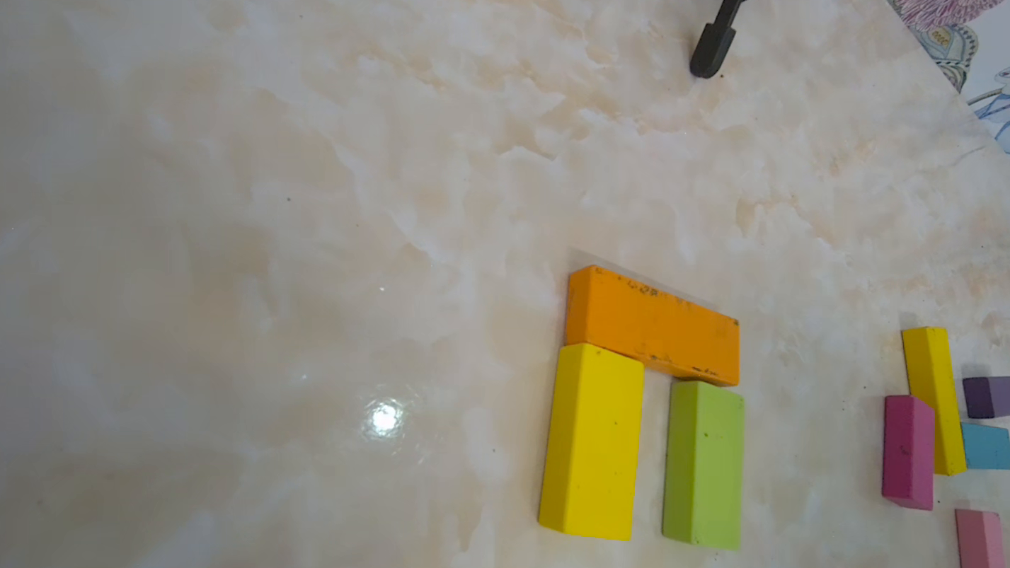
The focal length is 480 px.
Width across the orange block at pixel (x=625, y=317), please. (Unit: m)
Answer: About 0.029 metres across.
So how far away from us is the purple block at pixel (x=908, y=420) in this picture? (Unit: m)
Answer: 0.288 metres or so.
Am I right that the yellow block at pixel (x=597, y=397) is wider than 0.045 metres? (Y/N)
Answer: N
The lime green block at pixel (x=705, y=453): how wide? (Unit: m)
Answer: Probably around 0.033 metres.
How distant is the yellow block at pixel (x=597, y=397) from the lime green block at pixel (x=705, y=453)? (Unit: m)
Answer: The distance is about 0.058 metres.
For the log: distance between the purple block at pixel (x=908, y=420) and the orange block at pixel (x=625, y=317)? (Unit: m)
Answer: approx 0.236 metres
